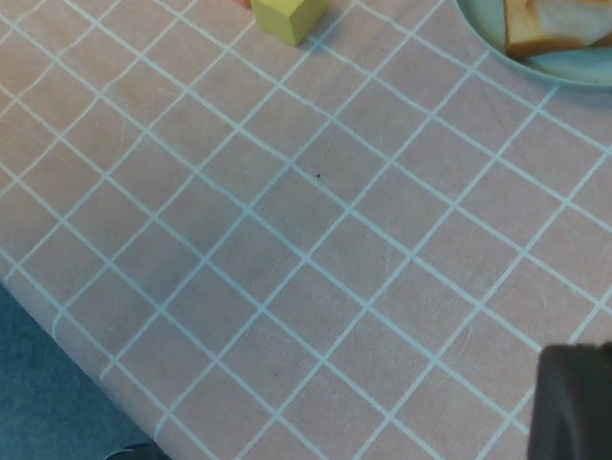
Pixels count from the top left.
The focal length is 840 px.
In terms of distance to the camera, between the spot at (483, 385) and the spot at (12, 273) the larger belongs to the spot at (12, 273).
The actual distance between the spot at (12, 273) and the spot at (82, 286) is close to 51 mm.
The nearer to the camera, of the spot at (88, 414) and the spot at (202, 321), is the spot at (202, 321).
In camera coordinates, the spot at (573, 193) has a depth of 495 mm.
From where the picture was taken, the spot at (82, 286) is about 524 mm away.
